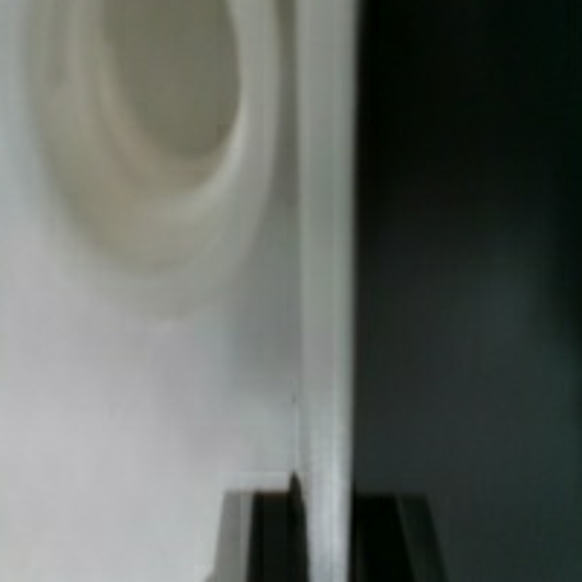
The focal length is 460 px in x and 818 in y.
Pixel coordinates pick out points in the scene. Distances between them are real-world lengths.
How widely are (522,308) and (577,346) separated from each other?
15mm

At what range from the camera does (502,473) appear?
0.117m

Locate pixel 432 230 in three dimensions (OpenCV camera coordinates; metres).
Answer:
(0.032, -0.008, 0.102)

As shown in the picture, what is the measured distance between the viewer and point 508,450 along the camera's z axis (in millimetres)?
116

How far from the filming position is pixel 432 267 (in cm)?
10.4

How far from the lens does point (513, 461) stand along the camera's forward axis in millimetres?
117

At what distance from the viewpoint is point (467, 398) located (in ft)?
0.367

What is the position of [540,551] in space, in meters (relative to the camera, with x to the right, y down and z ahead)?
(0.067, 0.039, 0.123)

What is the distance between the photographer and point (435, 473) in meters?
0.117

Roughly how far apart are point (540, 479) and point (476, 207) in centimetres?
4.7

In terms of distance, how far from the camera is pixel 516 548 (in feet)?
0.402

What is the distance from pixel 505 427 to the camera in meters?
0.114

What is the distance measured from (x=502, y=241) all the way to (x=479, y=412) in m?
0.025

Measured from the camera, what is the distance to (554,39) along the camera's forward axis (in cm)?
9.4

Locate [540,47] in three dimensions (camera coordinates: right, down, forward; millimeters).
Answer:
(51, -28, 94)

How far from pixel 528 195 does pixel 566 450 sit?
0.136ft
